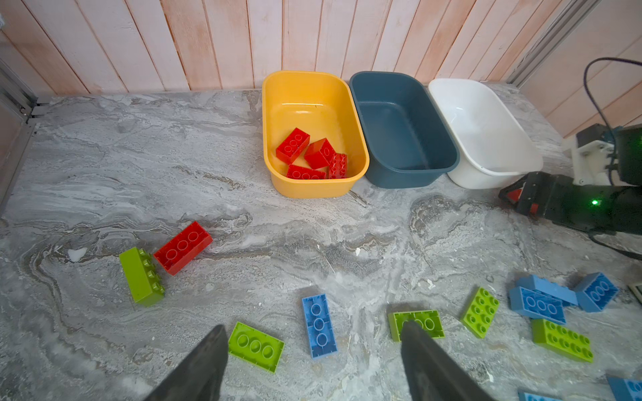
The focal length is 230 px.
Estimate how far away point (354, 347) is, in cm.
28.9
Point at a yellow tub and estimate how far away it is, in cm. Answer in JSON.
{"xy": [308, 102], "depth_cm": 47.5}
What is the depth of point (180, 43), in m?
0.419
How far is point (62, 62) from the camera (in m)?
0.390
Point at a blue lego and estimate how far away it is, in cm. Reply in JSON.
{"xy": [315, 304], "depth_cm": 28.6}
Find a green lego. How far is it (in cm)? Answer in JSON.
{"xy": [143, 280], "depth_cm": 26.4}
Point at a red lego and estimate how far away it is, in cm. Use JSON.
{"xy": [188, 244], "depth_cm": 30.2}
